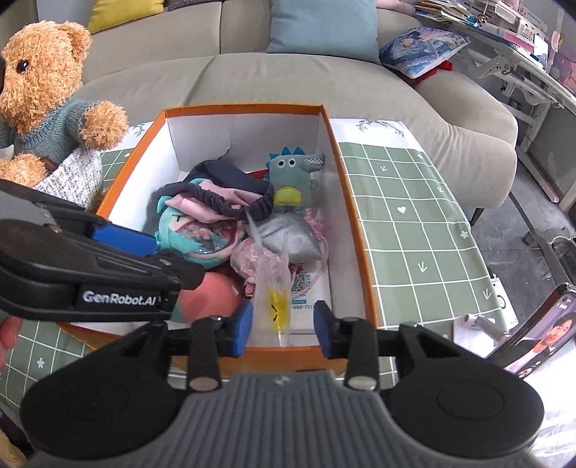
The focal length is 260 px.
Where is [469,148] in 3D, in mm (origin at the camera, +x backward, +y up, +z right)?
(-595, 269, 523)

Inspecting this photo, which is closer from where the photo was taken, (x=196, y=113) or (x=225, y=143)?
(x=196, y=113)

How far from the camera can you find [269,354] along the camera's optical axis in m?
0.132

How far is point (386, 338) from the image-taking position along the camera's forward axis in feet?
0.280

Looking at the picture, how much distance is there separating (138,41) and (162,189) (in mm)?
1112

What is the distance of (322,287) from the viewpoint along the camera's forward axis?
26.3 centimetres

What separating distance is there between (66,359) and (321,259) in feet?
1.014

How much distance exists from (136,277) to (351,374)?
0.300ft

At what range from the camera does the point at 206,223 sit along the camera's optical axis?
28.0cm

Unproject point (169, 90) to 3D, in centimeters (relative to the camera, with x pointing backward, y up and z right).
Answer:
(-62.5, 43.2, -32.1)

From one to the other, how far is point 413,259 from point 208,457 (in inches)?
12.75

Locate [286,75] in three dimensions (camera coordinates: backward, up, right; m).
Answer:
(-0.645, 0.464, 0.008)

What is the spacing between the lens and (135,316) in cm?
10.4

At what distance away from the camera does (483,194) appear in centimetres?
67.9

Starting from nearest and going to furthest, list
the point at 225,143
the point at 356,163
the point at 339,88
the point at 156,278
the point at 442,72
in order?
the point at 156,278 < the point at 225,143 < the point at 356,163 < the point at 339,88 < the point at 442,72

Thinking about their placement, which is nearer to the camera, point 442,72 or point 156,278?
point 156,278

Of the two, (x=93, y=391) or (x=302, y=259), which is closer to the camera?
(x=93, y=391)

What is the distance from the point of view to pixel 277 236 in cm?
25.2

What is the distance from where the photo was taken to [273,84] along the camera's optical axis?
60.7 cm

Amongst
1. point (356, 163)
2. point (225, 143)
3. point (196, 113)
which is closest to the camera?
point (196, 113)

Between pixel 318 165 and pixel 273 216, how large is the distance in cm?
8.6

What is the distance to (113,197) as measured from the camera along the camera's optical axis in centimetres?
20.6

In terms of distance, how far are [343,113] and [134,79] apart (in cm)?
73.3
